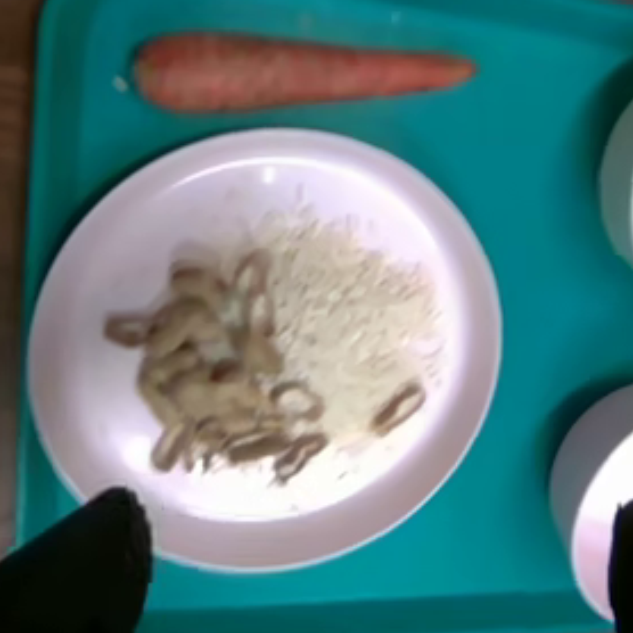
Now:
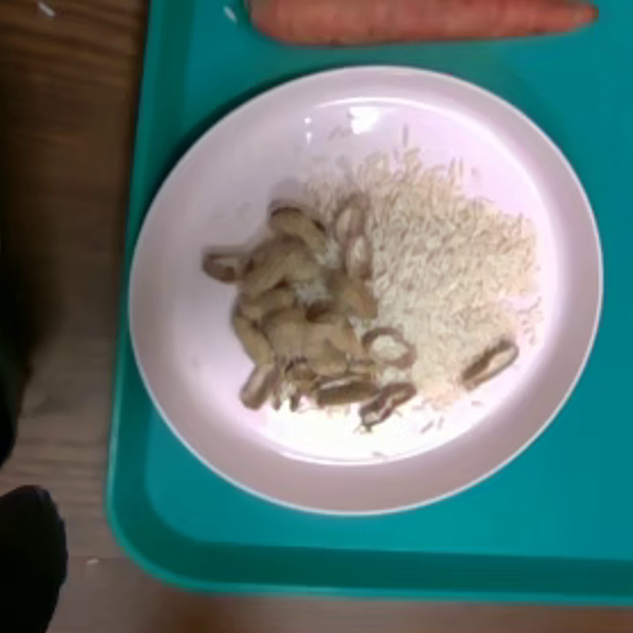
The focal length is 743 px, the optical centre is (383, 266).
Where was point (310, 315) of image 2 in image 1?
[215, 374]
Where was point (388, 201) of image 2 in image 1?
[287, 257]
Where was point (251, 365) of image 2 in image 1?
[160, 428]
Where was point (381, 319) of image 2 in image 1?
[287, 374]
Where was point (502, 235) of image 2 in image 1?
[402, 284]
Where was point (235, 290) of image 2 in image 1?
[140, 353]
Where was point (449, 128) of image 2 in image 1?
[343, 184]
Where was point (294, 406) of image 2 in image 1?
[207, 466]
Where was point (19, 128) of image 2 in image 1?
out of view
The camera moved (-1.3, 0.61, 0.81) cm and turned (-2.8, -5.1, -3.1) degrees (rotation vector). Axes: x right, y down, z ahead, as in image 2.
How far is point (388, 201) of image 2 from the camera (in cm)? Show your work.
Same point in image 1: (287, 257)
Lens distortion: small
Without the rotation = (287, 257) rotated by (2.8, 5.1, 3.1) degrees = (355, 217)
Shift in x = 355 − 388 = -33 px
Pixels from centre = 355 − 383 = -28 px
Depth = (focal length × move right − pixels from centre × move ahead) ÷ shift = (743 × (-1.3) − (-28) × 0.81) ÷ (-33) = (-965.9 − (-22.68)) ÷ (-33) = -943.22 ÷ (-33) = 28.6 cm
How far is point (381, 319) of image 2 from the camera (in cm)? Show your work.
Same point in image 1: (287, 374)
Lens distortion: small
Without the rotation = (287, 374) rotated by (2.8, 5.1, 3.1) degrees = (349, 333)
Shift in x = 349 − 381 = -32 px
Pixels from centre = 349 − 383 = -34 px
Depth = (focal length × move right − pixels from centre × move ahead) ÷ shift = (743 × (-1.3) − (-34) × 0.81) ÷ (-32) = (-965.9 − (-27.54)) ÷ (-32) = -938.36 ÷ (-32) = 29.3 cm
